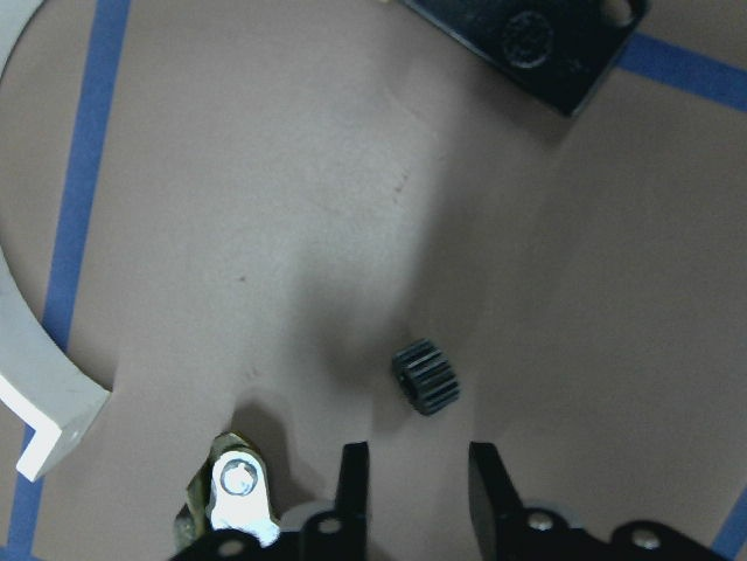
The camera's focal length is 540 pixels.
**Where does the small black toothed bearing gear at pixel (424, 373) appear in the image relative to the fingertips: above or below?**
above

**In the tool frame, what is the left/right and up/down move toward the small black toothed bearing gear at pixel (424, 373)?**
right 0.3 cm; up 2.7 cm

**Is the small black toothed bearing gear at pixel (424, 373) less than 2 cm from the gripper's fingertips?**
no

